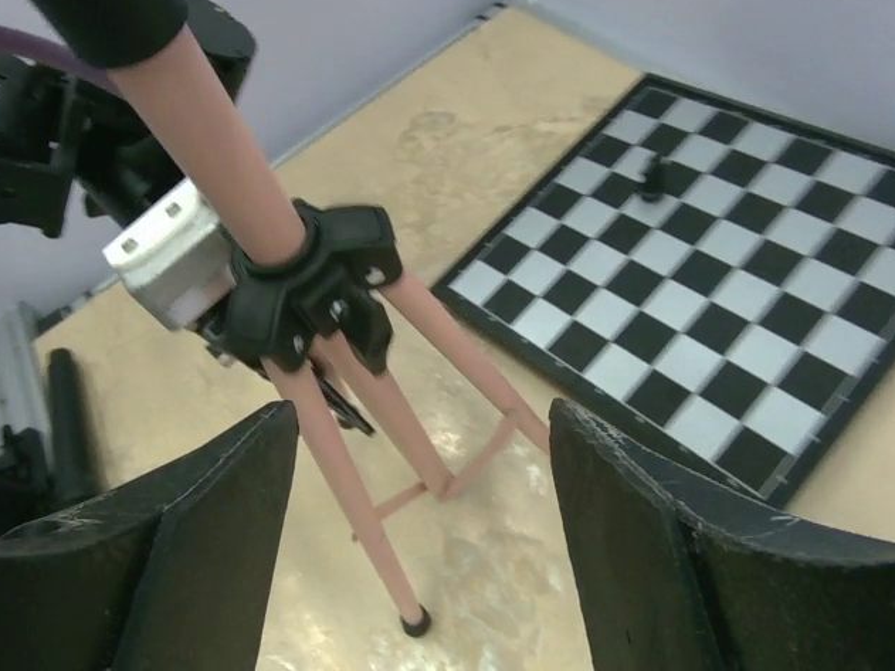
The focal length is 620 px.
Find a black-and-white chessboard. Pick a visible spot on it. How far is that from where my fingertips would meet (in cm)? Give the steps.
Where the fingertips would meet: pixel (416, 448), depth ≈ 14.8 cm
Black-and-white chessboard: pixel (719, 308), depth ≈ 45.7 cm
Ahead = object depth − fingertip depth = 45.7 − 14.8 = 30.9 cm
Right of the fingertips ≈ 22.2 cm
Down from the fingertips ≈ -4.9 cm
Straight-line distance = √(ahead² + right² + down²) = √(30.9² + 22.2² + (-4.9)²) = 38.4 cm
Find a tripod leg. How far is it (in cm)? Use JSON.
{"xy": [294, 383], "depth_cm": 20.2}
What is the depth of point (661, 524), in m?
0.08
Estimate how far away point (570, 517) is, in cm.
12.7
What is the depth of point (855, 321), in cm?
42.3
